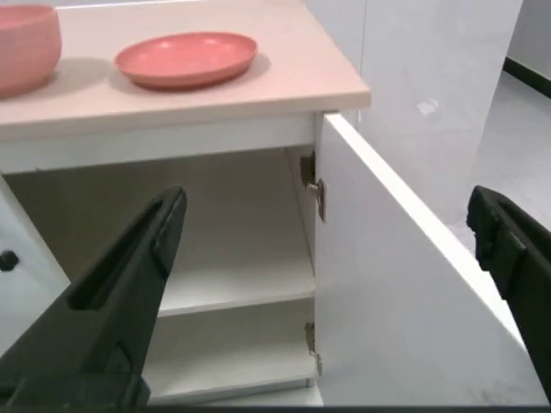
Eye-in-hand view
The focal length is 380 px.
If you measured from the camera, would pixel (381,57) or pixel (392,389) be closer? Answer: pixel (392,389)
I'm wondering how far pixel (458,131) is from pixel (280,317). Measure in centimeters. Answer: 79.8
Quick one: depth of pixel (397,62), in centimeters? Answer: 98.4
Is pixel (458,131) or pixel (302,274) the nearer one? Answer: pixel (302,274)
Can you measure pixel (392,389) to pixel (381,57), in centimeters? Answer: 85.0
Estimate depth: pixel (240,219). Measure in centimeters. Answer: 78.3
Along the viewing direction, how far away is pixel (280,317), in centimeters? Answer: 89.9
